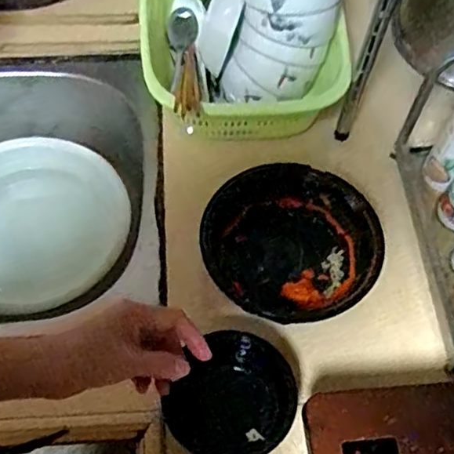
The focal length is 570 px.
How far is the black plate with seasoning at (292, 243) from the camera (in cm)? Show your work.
Edges: (199, 243), (385, 244)
Actual size ~ 20.3 cm
Size in pixels = sqrt((385 - 199)**2 + (244 - 243)**2) = 186 px
Depth = focal length * actual size / size in pixels = 570 * 20.3 / 186 = 62.2 cm
